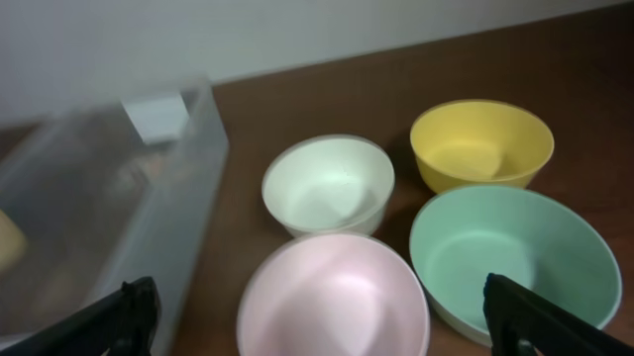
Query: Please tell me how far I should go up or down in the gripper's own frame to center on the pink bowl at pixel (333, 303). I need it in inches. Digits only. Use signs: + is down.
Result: 4.8
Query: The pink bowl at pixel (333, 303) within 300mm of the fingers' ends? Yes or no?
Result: yes
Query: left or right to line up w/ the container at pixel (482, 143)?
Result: right
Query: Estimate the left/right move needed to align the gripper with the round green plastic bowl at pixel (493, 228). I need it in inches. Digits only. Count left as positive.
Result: -5.8
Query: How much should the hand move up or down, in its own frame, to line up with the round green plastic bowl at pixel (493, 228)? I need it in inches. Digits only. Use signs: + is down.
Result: 3.1
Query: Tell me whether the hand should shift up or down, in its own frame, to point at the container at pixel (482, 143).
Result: down
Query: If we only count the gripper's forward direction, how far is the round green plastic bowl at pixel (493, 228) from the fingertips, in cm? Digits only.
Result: 15.2
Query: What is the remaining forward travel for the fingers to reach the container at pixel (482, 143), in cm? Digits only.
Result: 25.9
